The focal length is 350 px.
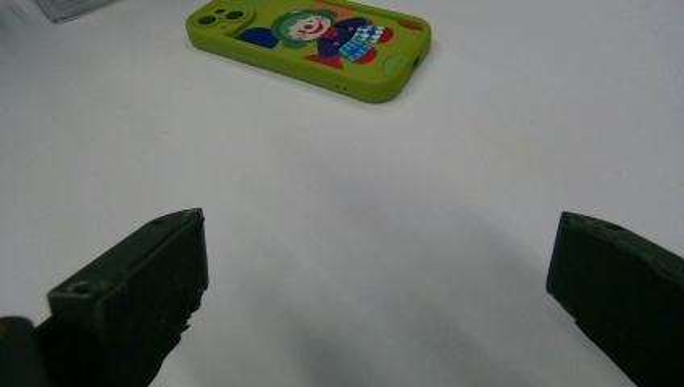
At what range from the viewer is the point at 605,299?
0.073 m

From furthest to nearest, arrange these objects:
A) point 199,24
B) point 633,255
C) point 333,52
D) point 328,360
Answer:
point 199,24 → point 333,52 → point 328,360 → point 633,255

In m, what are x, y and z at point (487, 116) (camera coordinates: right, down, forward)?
(0.077, -0.041, 0.185)

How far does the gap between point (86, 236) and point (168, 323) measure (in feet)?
0.385

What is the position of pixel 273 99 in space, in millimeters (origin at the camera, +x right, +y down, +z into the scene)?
(-39, -54, 200)

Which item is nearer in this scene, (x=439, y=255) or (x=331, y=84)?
(x=439, y=255)

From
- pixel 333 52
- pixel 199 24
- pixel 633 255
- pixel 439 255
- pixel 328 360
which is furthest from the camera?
pixel 199 24

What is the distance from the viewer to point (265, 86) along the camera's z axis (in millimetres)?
208

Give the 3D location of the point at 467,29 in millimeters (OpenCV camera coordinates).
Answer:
(84, -110, 235)

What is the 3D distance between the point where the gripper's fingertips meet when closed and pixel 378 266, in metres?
0.036

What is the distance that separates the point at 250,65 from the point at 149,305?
189 mm

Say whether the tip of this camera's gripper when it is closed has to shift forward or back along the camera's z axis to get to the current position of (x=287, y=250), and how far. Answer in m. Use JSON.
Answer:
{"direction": "forward", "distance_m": 0.033}

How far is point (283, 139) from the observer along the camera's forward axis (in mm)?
181

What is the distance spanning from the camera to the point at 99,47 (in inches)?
9.47

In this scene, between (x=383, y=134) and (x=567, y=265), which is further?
(x=383, y=134)

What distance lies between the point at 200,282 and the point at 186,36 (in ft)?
0.733

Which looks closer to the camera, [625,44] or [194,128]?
[194,128]

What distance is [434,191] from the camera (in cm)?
15.9

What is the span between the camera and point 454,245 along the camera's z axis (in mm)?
143

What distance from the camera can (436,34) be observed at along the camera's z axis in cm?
23.2

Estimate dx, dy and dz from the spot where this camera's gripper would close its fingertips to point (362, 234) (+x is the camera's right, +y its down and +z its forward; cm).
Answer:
(0.0, 1.1, 3.5)

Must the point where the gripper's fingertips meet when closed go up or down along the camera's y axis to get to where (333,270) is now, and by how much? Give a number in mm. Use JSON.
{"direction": "down", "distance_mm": 24}

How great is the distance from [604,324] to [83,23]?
13.73 inches

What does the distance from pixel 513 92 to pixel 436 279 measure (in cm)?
12.4

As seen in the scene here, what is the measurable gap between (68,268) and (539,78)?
0.836ft

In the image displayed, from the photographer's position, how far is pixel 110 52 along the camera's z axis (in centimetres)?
23.6

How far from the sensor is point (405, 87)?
0.202 meters
